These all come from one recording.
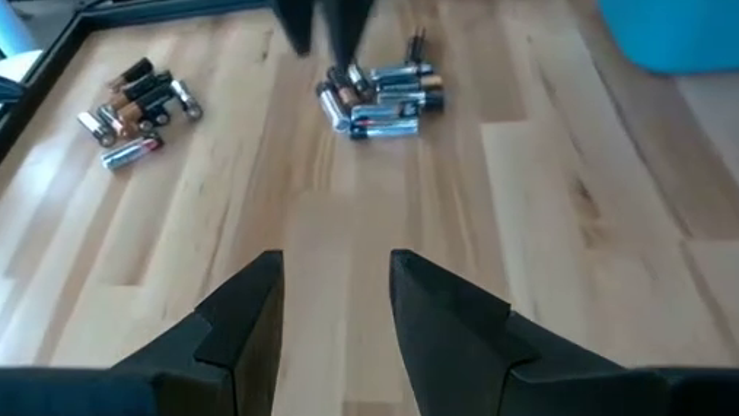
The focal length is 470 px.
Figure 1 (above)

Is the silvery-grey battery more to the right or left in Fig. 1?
Left

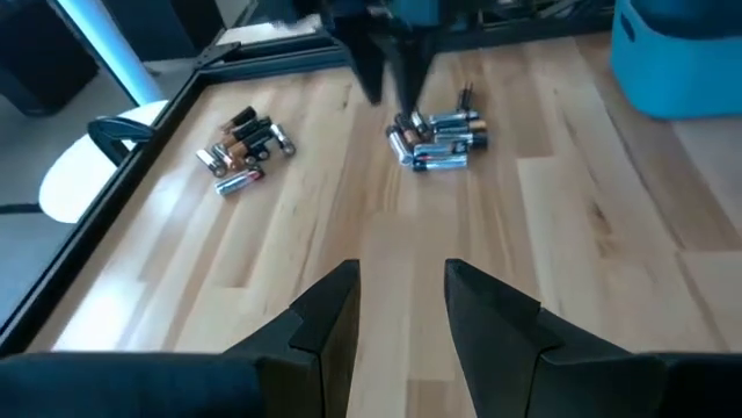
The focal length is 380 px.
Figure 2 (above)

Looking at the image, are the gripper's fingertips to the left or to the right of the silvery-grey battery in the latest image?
Right

